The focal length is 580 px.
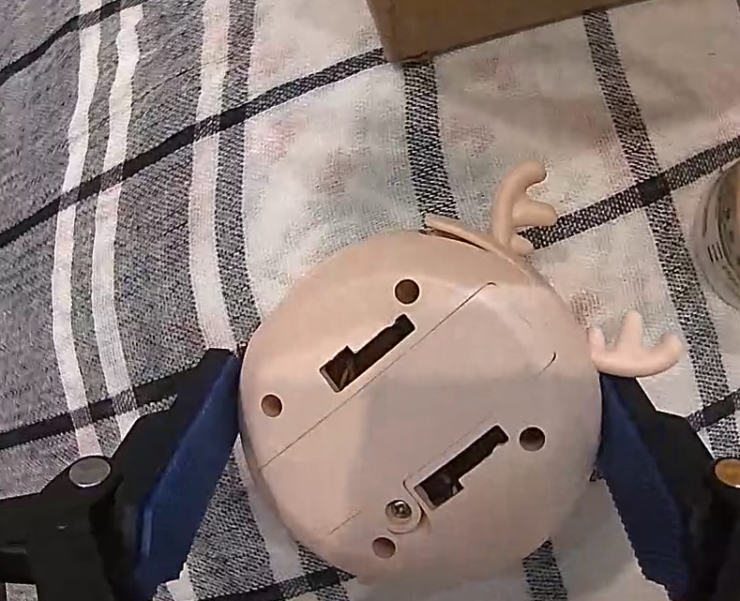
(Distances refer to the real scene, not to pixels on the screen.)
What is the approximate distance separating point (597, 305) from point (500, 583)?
0.07 meters

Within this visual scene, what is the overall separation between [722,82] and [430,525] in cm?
12.9

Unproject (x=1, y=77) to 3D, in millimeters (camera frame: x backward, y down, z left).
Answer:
(-157, -70, 128)

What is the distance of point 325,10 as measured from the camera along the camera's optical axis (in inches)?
5.53

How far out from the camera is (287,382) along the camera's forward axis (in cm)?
10.4

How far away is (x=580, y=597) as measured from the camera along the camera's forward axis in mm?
122

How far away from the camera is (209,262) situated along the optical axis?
0.461 ft

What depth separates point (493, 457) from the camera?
94mm

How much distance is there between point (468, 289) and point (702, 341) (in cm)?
6.9

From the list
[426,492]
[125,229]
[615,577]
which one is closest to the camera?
[426,492]

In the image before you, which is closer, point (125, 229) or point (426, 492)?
point (426, 492)

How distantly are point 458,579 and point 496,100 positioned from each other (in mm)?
109

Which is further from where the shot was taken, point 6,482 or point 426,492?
point 6,482

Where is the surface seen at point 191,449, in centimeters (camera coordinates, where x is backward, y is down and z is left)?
(-9.3, 2.6, 3.0)

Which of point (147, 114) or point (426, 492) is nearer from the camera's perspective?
point (426, 492)

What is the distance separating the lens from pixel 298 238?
0.14m

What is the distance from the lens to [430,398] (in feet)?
0.32

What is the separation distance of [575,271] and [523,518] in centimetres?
6.0

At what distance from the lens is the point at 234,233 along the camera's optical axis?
140 mm

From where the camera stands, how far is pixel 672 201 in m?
0.12

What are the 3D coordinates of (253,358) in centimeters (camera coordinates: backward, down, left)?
(-10.8, 1.1, 2.2)

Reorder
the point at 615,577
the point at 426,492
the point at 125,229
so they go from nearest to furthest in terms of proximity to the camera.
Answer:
the point at 426,492, the point at 615,577, the point at 125,229
